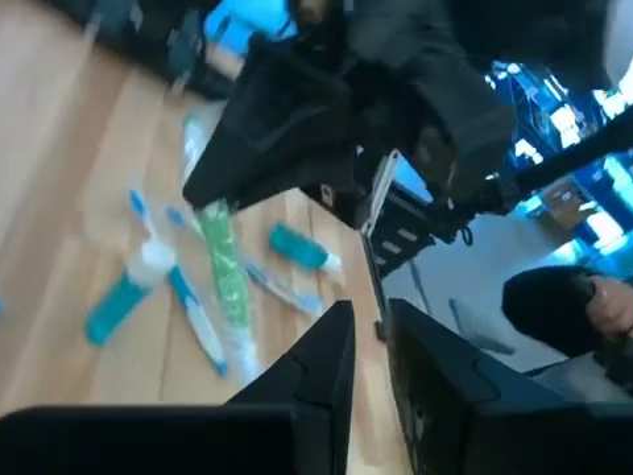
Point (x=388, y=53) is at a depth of 188 mm.
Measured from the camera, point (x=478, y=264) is 3308 mm away.
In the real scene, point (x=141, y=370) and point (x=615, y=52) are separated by 339 mm, point to point.
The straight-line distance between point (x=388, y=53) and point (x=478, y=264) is 3371 mm.
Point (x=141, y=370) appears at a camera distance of 309 mm.
